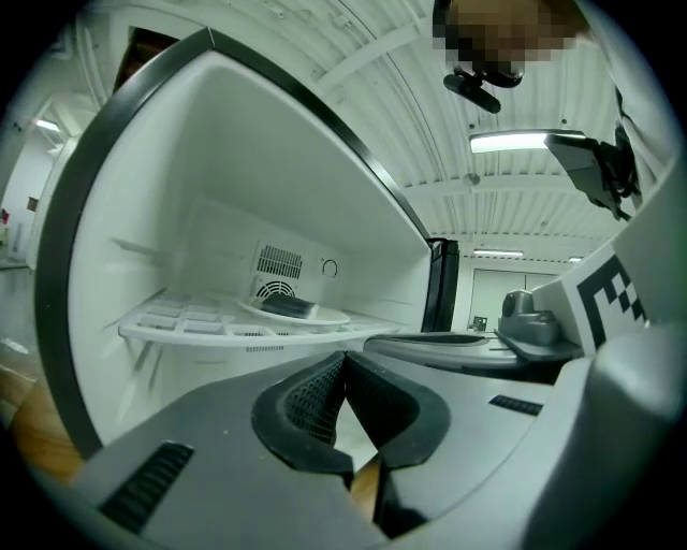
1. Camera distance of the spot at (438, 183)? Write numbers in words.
eleven feet
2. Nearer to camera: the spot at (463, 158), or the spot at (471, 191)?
the spot at (463, 158)
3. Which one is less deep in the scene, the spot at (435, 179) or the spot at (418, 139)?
the spot at (418, 139)
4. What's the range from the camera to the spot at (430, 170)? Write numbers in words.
ten feet
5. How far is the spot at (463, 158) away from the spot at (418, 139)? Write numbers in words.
three feet
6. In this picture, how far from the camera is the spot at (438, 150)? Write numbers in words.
eight feet
